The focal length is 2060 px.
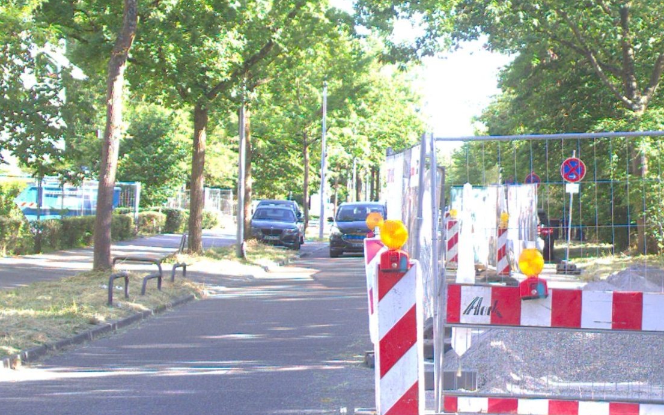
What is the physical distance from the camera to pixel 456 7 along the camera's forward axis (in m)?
47.9

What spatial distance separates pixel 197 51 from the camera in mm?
46646

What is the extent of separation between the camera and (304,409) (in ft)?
51.7

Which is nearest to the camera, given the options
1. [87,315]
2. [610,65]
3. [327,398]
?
[327,398]

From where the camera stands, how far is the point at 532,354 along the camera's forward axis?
59.9ft

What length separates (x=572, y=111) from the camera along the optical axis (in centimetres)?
6599

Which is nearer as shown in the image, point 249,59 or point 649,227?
point 249,59

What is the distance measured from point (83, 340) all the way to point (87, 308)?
358cm

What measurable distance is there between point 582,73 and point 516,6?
45.1 feet

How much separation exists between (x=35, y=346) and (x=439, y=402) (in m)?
6.56

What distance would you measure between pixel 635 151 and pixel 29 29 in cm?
2174

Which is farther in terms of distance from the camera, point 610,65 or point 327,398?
point 610,65

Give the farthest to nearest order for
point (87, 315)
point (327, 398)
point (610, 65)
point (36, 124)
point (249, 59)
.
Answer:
1. point (610, 65)
2. point (36, 124)
3. point (249, 59)
4. point (87, 315)
5. point (327, 398)

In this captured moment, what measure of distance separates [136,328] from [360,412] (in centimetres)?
1117

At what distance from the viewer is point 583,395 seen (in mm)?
16858

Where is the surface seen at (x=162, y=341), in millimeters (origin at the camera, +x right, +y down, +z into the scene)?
(-1978, 1555, 24150)

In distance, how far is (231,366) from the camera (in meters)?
20.3

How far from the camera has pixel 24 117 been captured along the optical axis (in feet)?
181

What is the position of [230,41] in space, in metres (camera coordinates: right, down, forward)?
(-2.20, -3.59, 44.90)

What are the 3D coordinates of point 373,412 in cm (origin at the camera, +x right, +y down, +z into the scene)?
(31, 153, 1549)

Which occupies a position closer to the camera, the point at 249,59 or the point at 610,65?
the point at 249,59

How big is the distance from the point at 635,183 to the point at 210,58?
18.0 meters

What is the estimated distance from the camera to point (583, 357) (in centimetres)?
1849
